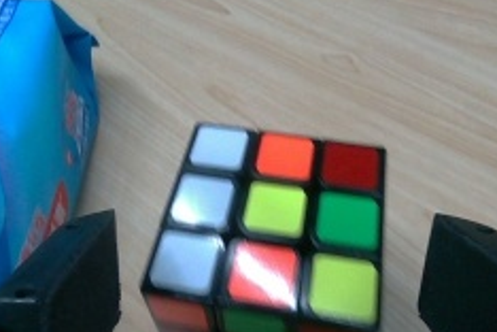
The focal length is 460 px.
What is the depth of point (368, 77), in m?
0.228
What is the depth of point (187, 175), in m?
0.125
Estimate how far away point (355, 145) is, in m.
0.128
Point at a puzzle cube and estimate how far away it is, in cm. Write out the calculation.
Location: (268, 256)
Opposite edges: (158, 239), (378, 275)
Apparent size = √((378 − 158)² + (275 − 239)²) = 223 px
Physical size ≈ 5.3 cm
Depth = focal length × physical size / apparent size = 460 × 5.3 / 223 = 10.9 cm
